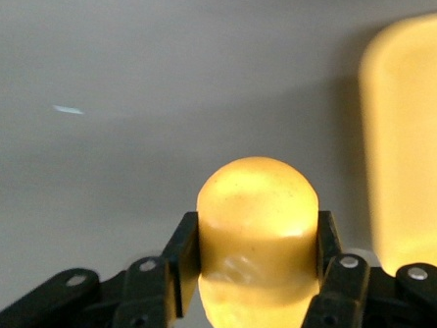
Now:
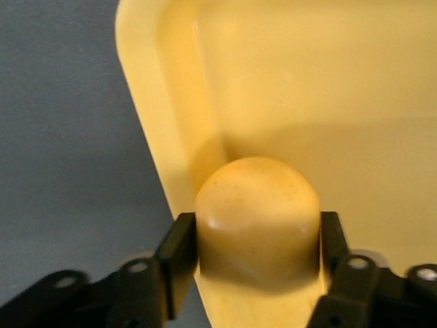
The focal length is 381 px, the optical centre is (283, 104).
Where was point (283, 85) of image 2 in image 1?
[436, 95]
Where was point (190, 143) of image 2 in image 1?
[392, 132]
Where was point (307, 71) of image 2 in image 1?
out of view
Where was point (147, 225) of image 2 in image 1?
[338, 194]
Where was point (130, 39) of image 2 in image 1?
[378, 75]
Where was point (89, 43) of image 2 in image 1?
[330, 79]
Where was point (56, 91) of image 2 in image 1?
[304, 109]
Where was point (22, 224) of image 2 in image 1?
hidden
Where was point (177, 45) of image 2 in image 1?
[391, 77]
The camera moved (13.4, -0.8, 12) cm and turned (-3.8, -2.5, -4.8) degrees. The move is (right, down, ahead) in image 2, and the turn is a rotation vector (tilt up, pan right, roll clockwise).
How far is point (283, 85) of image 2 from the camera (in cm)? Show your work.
In image 1: (436, 95)
Lens distortion: small
With the camera's turn undone = (436, 95) rotated by (3.8, 2.5, 4.8) degrees = (457, 83)
Parallax in x = 457 − 283 = 174 px
Pixels from centre = 457 − 283 = 174 px
Depth = (focal length × move right − pixels from centre × move ahead) / parallax = (381 × 13.4 − 174 × 12) / 174 = (5105.4 − 2088) / 174 = 3017.4 / 174 = 17.3 cm
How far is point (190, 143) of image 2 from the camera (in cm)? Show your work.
In image 1: (392, 132)
Lens distortion: small
With the camera's turn undone = (392, 132) rotated by (3.8, 2.5, 4.8) degrees = (408, 117)
Parallax in x = 408 − 190 = 218 px
Pixels from centre = 408 − 283 = 125 px
Depth = (focal length × move right − pixels from centre × move ahead) / parallax = (381 × 13.4 − 125 × 12) / 218 = (5105.4 − 1500) / 218 = 3605.4 / 218 = 16.5 cm
